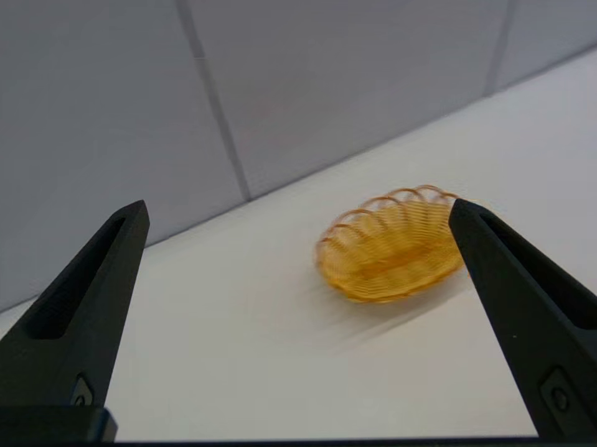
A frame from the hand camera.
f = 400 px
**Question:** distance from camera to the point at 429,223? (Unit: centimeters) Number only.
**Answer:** 48.2

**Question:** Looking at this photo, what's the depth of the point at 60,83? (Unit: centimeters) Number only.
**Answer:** 35.7

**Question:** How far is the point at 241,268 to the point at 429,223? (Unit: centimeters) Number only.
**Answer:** 23.5

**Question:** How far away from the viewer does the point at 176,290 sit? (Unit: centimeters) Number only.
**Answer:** 50.2

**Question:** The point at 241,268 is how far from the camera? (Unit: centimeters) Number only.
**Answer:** 50.9

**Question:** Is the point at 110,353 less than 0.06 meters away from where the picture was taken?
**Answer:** no

